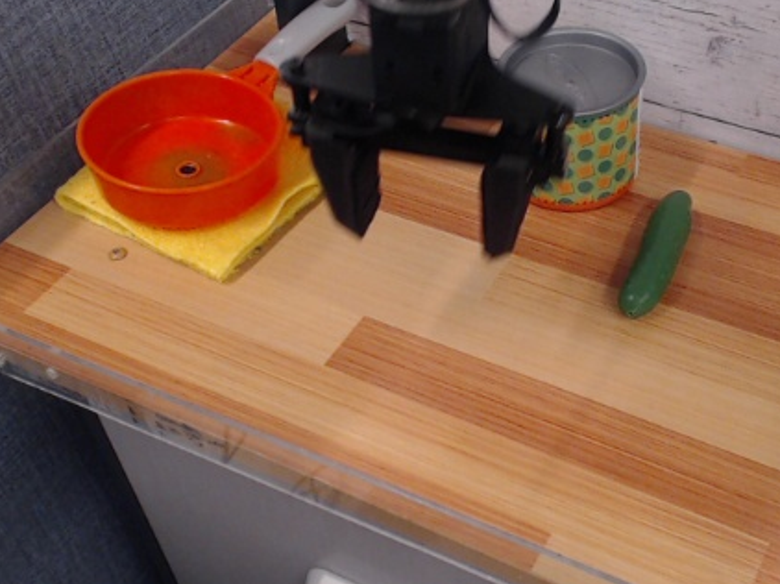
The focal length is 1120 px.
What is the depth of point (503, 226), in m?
0.40
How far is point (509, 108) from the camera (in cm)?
37.7
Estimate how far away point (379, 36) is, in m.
0.36
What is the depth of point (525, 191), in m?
0.39
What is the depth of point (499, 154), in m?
0.39
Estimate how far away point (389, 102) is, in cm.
37.6
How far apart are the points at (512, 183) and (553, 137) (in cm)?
2.1
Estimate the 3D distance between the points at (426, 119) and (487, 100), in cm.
2.2
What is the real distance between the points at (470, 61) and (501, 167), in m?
0.04
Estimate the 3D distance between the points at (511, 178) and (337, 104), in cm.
6.7
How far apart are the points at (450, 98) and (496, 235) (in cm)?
5.9
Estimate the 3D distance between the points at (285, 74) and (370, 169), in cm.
5.6
